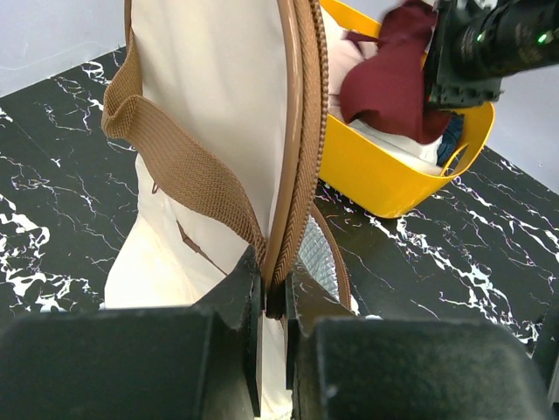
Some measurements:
What's the camera depth reading for the spot at pixel column 473, row 50? (Unit: millimeters) Answer: 296
please estimate depth for the spot at pixel column 282, row 294
(Unit: millimeters) Answer: 108
What's the spatial distance between the spot at pixel column 434, row 100 and the spot at pixel column 473, row 50? (Unit: millimeters) Answer: 54
